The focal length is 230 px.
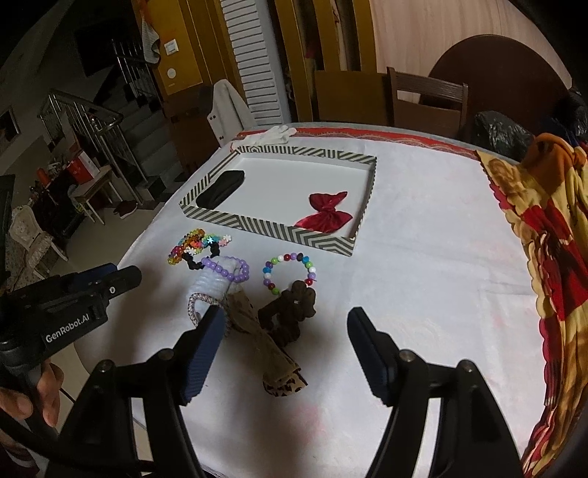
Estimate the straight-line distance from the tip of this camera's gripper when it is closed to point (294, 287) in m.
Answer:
0.133

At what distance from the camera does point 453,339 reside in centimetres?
19.9

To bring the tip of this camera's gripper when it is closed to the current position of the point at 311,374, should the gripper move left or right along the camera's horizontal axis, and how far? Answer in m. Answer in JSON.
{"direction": "right", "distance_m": 0.029}

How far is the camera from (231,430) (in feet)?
0.604

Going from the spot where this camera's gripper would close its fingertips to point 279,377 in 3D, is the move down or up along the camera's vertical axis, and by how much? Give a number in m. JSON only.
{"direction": "down", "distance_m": 0.086}

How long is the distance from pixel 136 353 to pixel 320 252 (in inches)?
12.23

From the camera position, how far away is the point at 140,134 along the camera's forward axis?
6.983 ft

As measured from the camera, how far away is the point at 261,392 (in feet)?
0.689

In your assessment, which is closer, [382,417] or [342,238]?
[382,417]

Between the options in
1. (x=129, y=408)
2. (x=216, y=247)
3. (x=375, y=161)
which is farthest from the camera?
(x=375, y=161)

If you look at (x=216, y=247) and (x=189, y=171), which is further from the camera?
(x=189, y=171)

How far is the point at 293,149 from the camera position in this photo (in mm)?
456

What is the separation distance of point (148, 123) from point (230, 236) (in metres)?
2.963

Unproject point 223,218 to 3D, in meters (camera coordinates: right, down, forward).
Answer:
(-0.101, -0.055, 0.362)

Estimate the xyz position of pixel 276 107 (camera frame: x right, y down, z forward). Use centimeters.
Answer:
(-3.9, -78.3, 104.6)

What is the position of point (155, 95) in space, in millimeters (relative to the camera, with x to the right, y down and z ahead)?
(-2036, -2468, 2482)

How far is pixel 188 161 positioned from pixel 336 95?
2.918ft

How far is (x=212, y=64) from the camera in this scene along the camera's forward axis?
817 millimetres

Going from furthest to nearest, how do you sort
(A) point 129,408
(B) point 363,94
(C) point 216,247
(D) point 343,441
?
(B) point 363,94
(C) point 216,247
(D) point 343,441
(A) point 129,408

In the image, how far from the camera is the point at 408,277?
265mm

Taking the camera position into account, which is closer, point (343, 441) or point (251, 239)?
point (343, 441)

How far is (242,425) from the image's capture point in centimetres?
18.7

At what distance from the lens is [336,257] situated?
30.4 centimetres

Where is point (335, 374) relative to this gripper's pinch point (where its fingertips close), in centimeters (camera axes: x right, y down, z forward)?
(5.4, 9.5, 8.2)

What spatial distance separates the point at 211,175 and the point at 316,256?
304mm

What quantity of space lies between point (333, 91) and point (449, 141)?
616 millimetres

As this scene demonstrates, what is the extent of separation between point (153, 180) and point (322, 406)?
7.950 feet
